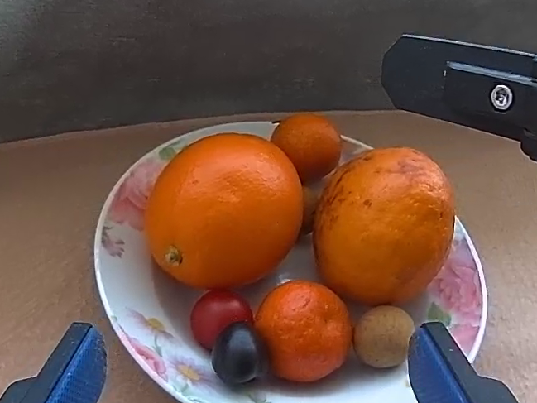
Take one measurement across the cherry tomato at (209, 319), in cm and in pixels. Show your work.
Physical size ≈ 2.4 cm
Endpoints: (192, 331), (243, 298)
Size in pixels = sqrt((243 - 192)^2 + (331 - 298)^2) = 61 px
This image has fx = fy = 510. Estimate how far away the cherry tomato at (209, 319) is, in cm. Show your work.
Depth = focal length * physical size / size in pixels = 510 * 2.4 / 61 = 20.1 cm
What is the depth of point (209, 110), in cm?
29.5
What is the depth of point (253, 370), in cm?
17.4
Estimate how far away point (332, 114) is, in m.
0.33
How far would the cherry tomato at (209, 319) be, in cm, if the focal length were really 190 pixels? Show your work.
Depth = focal length * physical size / size in pixels = 190 * 2.4 / 61 = 7.5 cm
